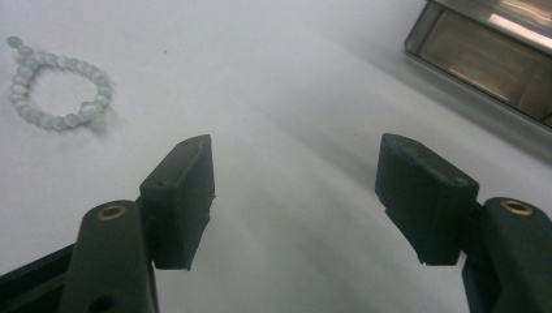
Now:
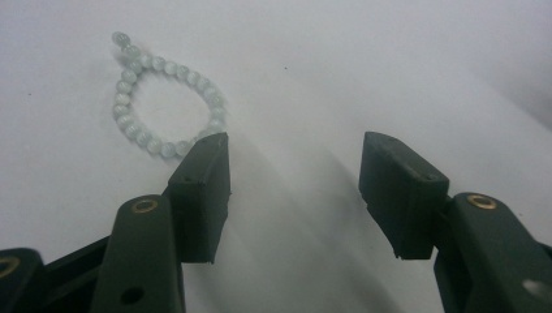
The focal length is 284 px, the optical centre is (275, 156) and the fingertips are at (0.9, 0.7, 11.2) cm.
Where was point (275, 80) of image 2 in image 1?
[156, 61]
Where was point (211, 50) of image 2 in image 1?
[101, 44]
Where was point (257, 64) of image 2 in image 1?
[140, 51]
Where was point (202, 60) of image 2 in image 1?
[94, 54]
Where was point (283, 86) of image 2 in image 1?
[162, 65]
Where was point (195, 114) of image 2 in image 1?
[86, 94]
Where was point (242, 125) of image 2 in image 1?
[127, 99]
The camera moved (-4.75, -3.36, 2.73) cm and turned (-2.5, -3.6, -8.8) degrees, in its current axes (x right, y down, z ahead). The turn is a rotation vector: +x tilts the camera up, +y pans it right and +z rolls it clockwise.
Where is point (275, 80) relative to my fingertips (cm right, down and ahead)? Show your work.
Same point in image 1: (156, 61)
Lens distortion: small
Corrected for the turn = (156, 61) rotated by (2.5, 3.6, 8.8) degrees = (191, 34)
Shift in x = 191 - 275 = -84 px
Pixels from centre = 191 - 275 = -84 px
Depth = (focal length · move right - pixels from centre · move ahead) / shift = (284 · (-4.75) - (-84) · 2.73) / (-84) = (-1349 - (-229.32)) / (-84) = -1119.68 / (-84) = 13.3 cm
Right of the camera = (x - centre x) · depth / focal length = (275 - 275) · 13.3 / 284 = 0.0 cm
Down from the camera = (y - centre y) · depth / focal length = (80 - 156) · 13.3 / 284 = -3.6 cm
Offset = (right, down, depth) - fingertips = (0.0, -3.6, 13.3) - (0.9, 0.7, 11.2) = (-0.9, -4.3, 2.1) cm
Would the fingertips close on that exact spot? no
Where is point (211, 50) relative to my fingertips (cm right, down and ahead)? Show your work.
Same point in image 1: (101, 44)
Lens distortion: small
Corrected for the turn = (101, 44) rotated by (2.5, 3.6, 8.8) degrees = (141, 10)
Shift in x = 141 - 211 = -70 px
Pixels from centre = 141 - 275 = -134 px
Depth = (focal length · move right - pixels from centre · move ahead) / shift = (284 · (-4.75) - (-134) · 2.73) / (-70) = (-1349 - (-365.82)) / (-70) = -983.18 / (-70) = 14.0 cm
Right of the camera = (x - centre x) · depth / focal length = (211 - 275) · 14.0 / 284 = -3.2 cm
Down from the camera = (y - centre y) · depth / focal length = (50 - 156) · 14.0 / 284 = -5.2 cm
Offset = (right, down, depth) - fingertips = (-3.2, -5.2, 14.0) - (0.9, 0.7, 11.2) = (-4.1, -5.9, 2.8) cm
Would the fingertips close on that exact spot? no
